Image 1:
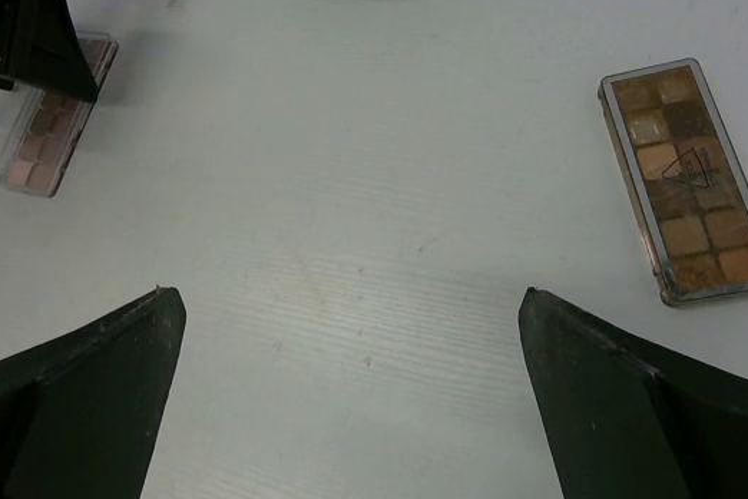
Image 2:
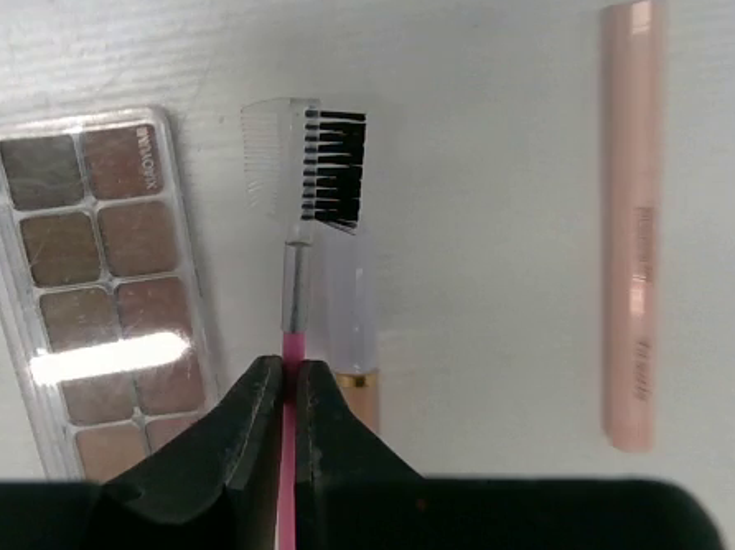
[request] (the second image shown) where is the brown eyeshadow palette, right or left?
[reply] Left.
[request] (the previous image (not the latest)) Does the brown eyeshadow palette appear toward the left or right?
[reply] Right.
